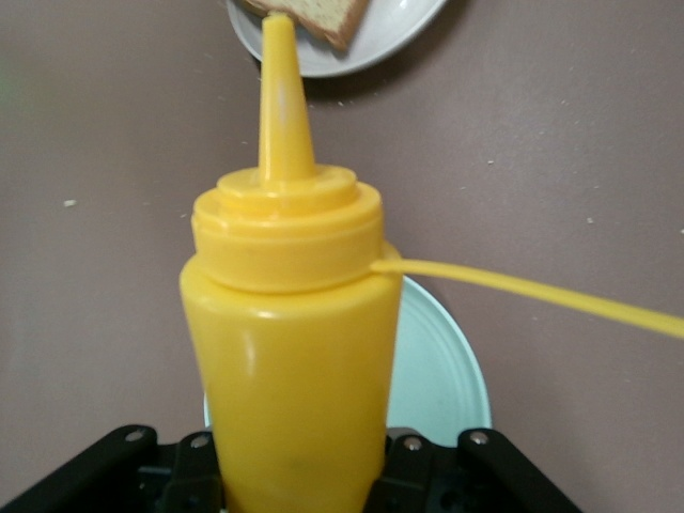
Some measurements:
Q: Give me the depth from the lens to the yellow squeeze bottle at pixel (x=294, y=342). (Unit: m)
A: Estimated at 0.079 metres.
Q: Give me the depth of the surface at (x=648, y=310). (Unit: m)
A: Estimated at 0.224 metres.
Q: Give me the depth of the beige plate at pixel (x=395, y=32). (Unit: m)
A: Estimated at 0.277 metres.
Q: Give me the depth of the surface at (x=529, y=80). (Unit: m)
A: Estimated at 0.260 metres.
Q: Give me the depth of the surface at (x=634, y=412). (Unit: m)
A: Estimated at 0.222 metres.
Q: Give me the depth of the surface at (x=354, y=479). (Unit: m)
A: Estimated at 0.098 metres.
